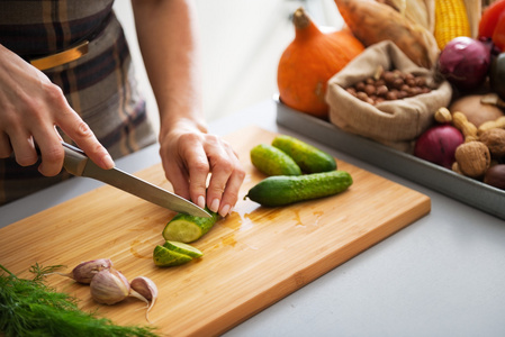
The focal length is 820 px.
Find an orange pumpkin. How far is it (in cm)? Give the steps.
Pixel: (313, 64)
Endpoints: (295, 108), (325, 33)
Size in the image = √((325 − 295)² + (108 − 33)²) = 81 px
Physical size ≈ 11.2 cm
Depth = focal length × physical size ÷ size in the image = 820 × 11.2 ÷ 81 = 113.4 cm
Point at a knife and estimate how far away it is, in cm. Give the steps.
Pixel: (127, 182)
Endpoints: (65, 156), (209, 217)
Size in the image = √((209 − 65)² + (217 − 156)²) = 156 px
Physical size ≈ 17.2 cm
Depth = focal length × physical size ÷ size in the image = 820 × 17.2 ÷ 156 = 90.4 cm
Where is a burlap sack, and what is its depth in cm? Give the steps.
Pixel: (386, 112)
Endpoints: (327, 87), (445, 106)
Size in the image = √((445 − 327)² + (106 − 87)²) = 120 px
Physical size ≈ 15.2 cm
Depth = focal length × physical size ÷ size in the image = 820 × 15.2 ÷ 120 = 103.9 cm
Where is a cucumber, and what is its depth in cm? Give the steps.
Pixel: (298, 188)
Endpoints: (244, 197), (351, 180)
Size in the image = √((351 − 244)² + (197 − 180)²) = 108 px
Physical size ≈ 12.6 cm
Depth = focal length × physical size ÷ size in the image = 820 × 12.6 ÷ 108 = 95.7 cm
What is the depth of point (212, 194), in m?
0.93
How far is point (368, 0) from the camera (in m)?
1.15
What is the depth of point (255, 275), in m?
0.85
